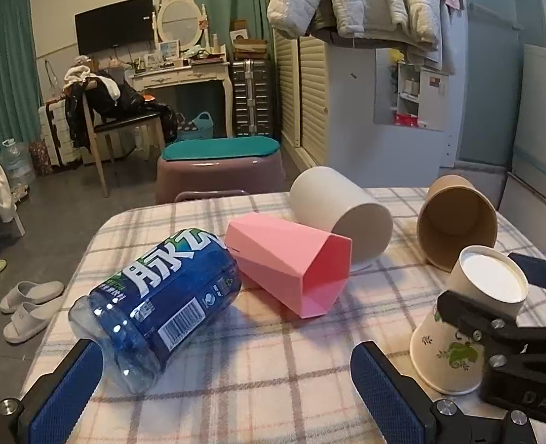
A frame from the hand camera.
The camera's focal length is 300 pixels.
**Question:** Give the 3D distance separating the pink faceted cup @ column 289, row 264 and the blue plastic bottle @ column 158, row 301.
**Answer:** 8.8 cm.

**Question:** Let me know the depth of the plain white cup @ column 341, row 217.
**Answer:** 24.1 cm.

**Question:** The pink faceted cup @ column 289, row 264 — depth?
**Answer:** 20.1 cm.

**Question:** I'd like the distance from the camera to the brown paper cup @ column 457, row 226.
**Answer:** 32.3 cm.

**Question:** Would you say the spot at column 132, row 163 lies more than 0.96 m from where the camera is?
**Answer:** Yes.

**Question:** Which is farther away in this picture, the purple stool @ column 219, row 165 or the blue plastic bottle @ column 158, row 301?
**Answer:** The purple stool.

